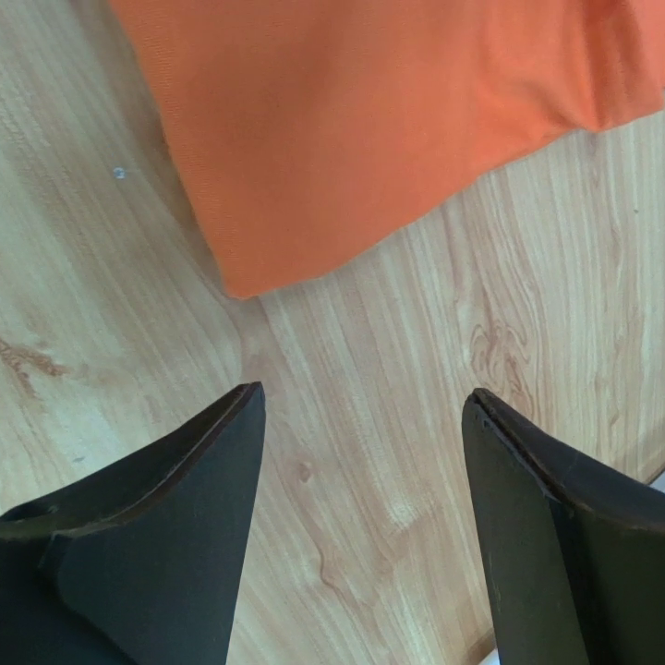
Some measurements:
With a tolerance of 25mm, is the gripper pointed at the cloth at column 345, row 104?
Answer: No
distance camera the cloth
No need to be exact.
Answer: It's roughly 173mm from the lens.
